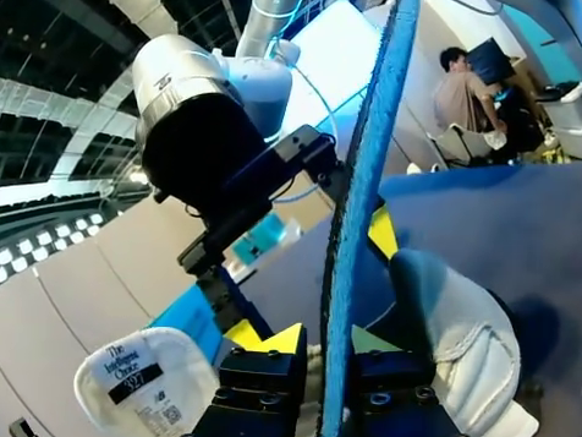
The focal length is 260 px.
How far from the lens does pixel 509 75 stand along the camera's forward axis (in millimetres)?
1311

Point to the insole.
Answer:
(355, 222)

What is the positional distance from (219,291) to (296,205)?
2.171m

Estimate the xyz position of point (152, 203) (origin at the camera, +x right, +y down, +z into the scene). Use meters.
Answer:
(-1.537, -0.168, 2.560)

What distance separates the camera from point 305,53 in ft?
5.193

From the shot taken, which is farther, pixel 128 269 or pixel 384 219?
pixel 128 269

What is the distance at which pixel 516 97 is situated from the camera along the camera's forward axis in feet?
4.389

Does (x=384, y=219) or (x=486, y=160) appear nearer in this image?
(x=384, y=219)

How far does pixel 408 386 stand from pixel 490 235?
0.240 metres

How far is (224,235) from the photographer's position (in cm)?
17.4

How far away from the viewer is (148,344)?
0.381ft

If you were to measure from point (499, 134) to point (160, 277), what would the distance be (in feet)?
10.358

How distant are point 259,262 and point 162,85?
158.9 centimetres

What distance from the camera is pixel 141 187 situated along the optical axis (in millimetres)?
6385

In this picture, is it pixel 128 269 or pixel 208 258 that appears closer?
pixel 208 258

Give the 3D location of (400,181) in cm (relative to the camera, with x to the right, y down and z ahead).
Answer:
(30.2, -10.5, 67.1)

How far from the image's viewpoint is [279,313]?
1.544ft

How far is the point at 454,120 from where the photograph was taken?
144.1cm
